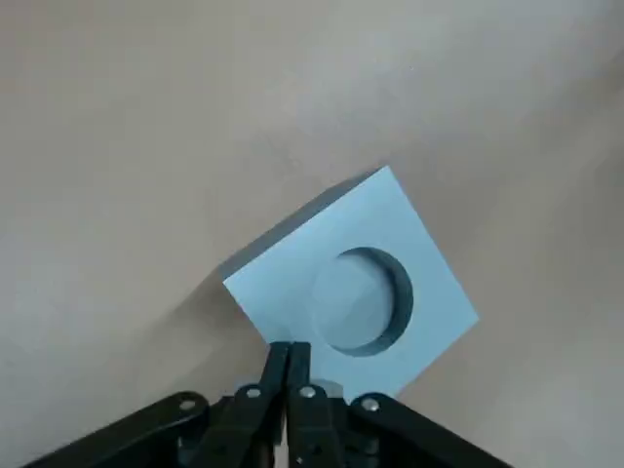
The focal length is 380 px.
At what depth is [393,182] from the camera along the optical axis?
173 millimetres

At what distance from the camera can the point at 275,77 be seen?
0.237 m

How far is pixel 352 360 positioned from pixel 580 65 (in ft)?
1.003

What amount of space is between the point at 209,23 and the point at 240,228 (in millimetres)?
124

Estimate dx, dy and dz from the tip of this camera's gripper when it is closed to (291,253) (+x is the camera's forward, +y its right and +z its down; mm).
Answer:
(5, -1, -45)

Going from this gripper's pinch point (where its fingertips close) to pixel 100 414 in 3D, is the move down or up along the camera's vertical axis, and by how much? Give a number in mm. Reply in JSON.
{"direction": "down", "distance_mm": 49}

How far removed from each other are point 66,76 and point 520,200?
1.019ft

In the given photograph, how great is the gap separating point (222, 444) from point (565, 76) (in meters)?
0.353

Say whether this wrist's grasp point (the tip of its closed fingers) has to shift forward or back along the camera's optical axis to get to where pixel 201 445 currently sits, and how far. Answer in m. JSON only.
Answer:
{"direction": "back", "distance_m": 0.076}

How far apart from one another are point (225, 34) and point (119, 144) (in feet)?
0.302

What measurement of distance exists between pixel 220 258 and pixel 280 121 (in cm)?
9.3

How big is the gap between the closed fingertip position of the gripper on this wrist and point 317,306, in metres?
0.029

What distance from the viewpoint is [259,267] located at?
157 mm

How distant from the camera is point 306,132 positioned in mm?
243

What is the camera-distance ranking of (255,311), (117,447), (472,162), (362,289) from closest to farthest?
(117,447)
(255,311)
(362,289)
(472,162)

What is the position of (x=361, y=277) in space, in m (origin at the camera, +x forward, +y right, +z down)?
(0.184, 0.023, 0.018)

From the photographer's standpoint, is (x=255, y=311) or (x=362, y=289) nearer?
(x=255, y=311)

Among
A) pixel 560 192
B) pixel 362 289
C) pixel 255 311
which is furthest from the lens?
pixel 560 192

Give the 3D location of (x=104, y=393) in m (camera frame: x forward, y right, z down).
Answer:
(0.214, -0.119, 0.088)

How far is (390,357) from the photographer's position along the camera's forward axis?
173mm

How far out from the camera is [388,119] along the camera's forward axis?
0.845ft

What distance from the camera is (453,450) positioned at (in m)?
0.084

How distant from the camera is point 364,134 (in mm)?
253

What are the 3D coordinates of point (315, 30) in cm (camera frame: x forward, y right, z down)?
(24.3, 0.1, -13.5)

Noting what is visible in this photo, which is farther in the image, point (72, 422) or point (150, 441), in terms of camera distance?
point (72, 422)

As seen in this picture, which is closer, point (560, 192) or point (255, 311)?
point (255, 311)

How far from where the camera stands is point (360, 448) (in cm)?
10.0
